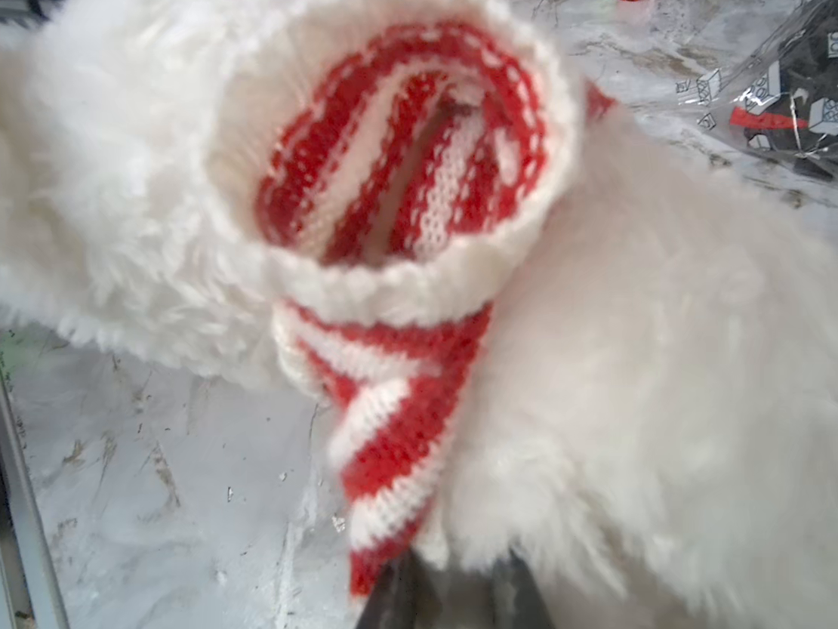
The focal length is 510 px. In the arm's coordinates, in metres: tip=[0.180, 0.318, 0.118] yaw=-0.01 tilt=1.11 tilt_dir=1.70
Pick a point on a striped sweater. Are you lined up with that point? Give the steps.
Striped sweater: at (391, 146)
Spot straight below the gripper: (447, 570)
Gap right in the image ≈ 0.006 m (measured in the arm's xy plane; from this camera angle, the point appears left of the landing spot)
Gap up in the image ≈ 0.049 m
Image right, in the arm's axes = (cos(yaw), sin(yaw)) = (cos(-0.01), sin(-0.01)) = (1.000, -0.010)
Image up, in the arm's axes = (-sin(yaw), cos(yaw)) = (0.010, 1.000)
Move = gap right * image right + gap up * image up = 0.006 * (1.000, -0.010) + 0.049 * (0.010, 1.000) = (0.006, 0.049) m
Goal = tip + move = (0.180, 0.318) + (0.006, 0.049) = (0.186, 0.367) m
Length of the move = sqrt(0.006^2 + 0.049^2) = 0.049 m
Lined up (within 0.02 m)? 0.049 >= 0.02, so no
